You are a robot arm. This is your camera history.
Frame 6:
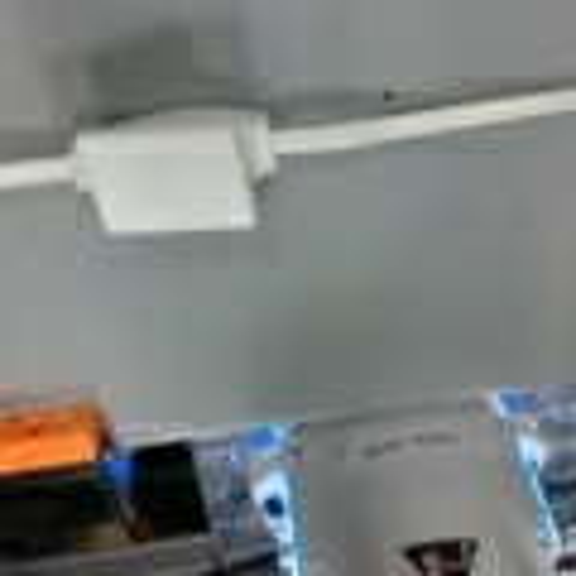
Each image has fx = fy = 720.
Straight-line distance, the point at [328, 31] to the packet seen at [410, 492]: 25.5cm.
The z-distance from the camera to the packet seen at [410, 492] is 38.6cm.
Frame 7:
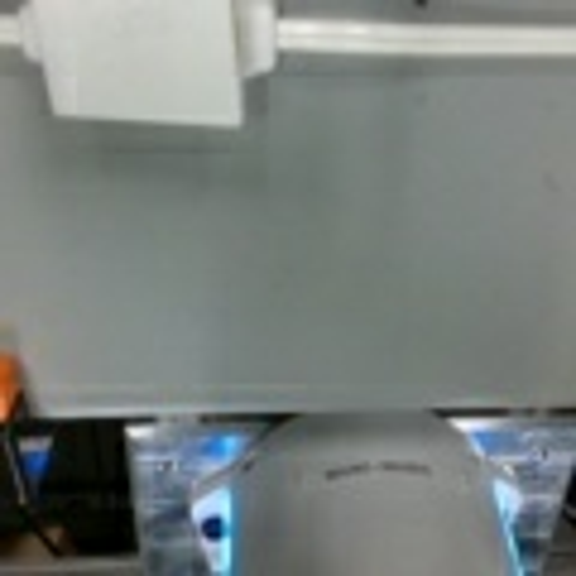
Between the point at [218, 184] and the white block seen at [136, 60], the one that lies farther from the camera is the point at [218, 184].
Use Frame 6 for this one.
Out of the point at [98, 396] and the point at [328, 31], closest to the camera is the point at [328, 31].
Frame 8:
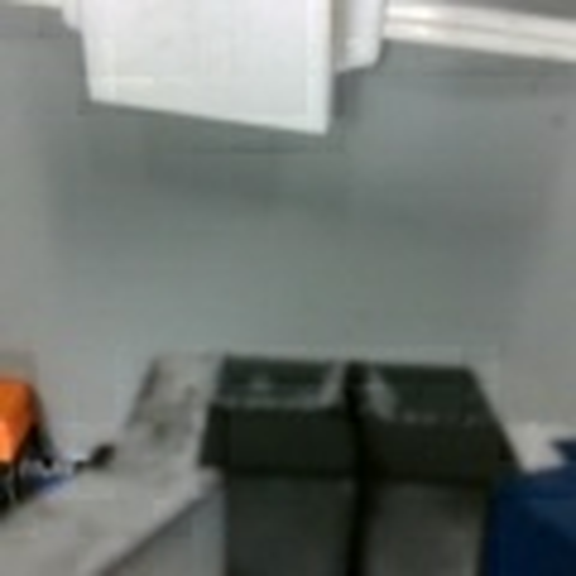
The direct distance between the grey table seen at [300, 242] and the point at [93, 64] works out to 5.9cm.
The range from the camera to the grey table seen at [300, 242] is 16.7cm.
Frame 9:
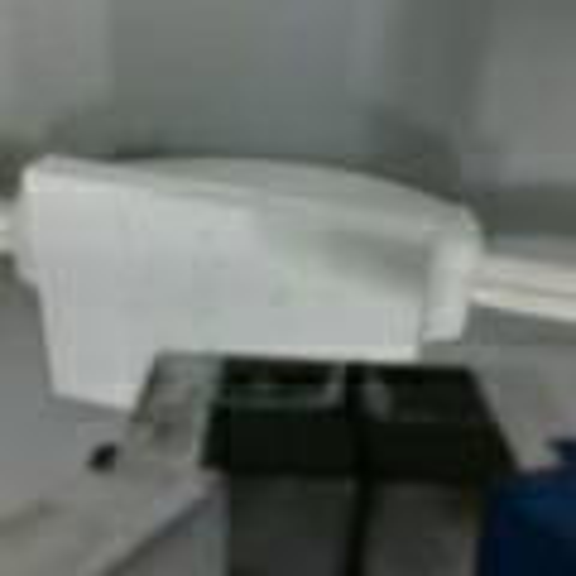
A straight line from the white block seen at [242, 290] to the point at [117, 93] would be 3.4cm long.
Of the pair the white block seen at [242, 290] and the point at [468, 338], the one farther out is the point at [468, 338].
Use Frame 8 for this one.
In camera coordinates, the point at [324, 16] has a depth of 11.6cm.
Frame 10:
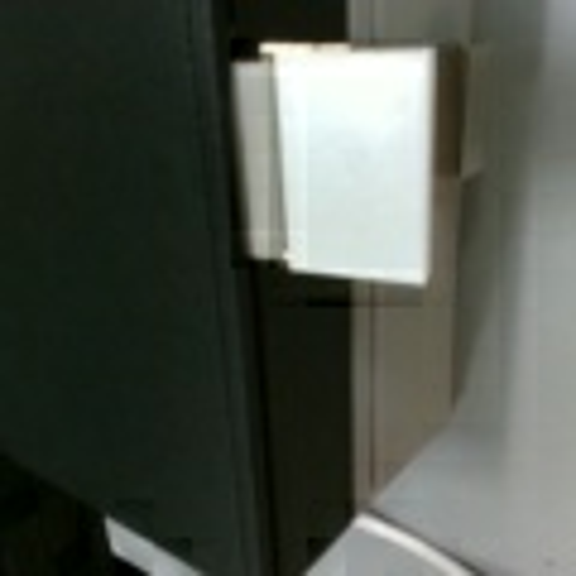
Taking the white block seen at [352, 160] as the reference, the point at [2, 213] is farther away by 6.7cm.
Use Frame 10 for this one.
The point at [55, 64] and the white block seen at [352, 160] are 7.8cm apart.
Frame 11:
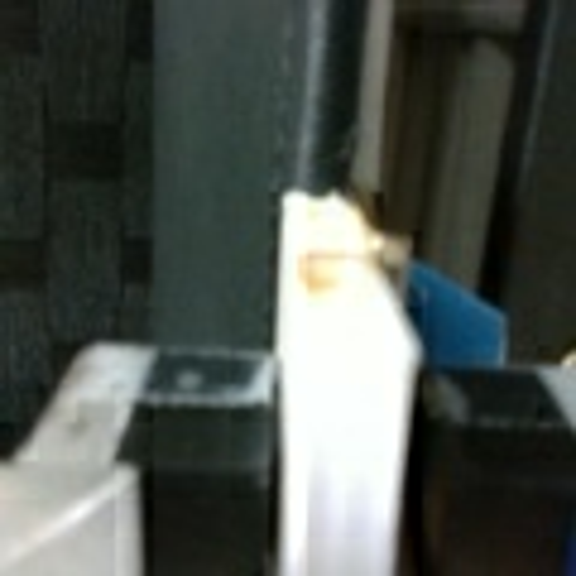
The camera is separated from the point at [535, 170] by 7.6cm.
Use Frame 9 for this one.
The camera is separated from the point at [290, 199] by 7.5cm.
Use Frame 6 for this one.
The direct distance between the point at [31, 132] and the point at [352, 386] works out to 14.6cm.
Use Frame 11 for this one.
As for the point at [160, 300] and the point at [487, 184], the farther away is the point at [160, 300].
